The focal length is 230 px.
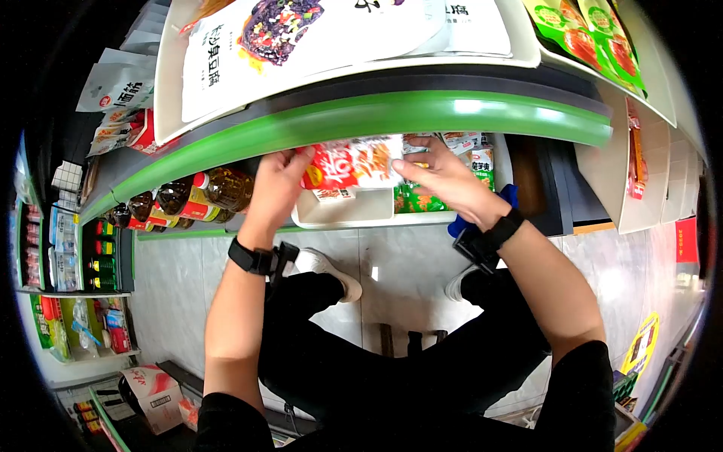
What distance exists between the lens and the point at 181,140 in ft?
0.69

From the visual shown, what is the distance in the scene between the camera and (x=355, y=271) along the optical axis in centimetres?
77.4

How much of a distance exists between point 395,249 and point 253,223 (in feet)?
1.82

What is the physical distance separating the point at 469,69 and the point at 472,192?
139mm

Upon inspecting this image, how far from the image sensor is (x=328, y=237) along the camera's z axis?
31.54 inches

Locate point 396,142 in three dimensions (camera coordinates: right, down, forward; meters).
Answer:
(0.049, -0.116, 0.304)

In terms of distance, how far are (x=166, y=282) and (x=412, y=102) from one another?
1441 millimetres

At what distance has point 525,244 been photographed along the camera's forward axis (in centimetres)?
21.7

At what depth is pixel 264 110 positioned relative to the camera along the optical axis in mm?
189

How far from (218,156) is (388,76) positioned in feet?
0.67

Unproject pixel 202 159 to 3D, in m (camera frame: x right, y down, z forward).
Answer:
(-0.192, -0.081, 0.225)

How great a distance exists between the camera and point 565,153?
30.8 centimetres

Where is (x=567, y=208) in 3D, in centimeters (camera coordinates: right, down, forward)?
(37.4, -3.2, 29.3)

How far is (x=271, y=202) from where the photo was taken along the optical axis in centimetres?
26.5

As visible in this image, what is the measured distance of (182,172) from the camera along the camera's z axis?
238mm

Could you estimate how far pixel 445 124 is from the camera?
7.22 inches
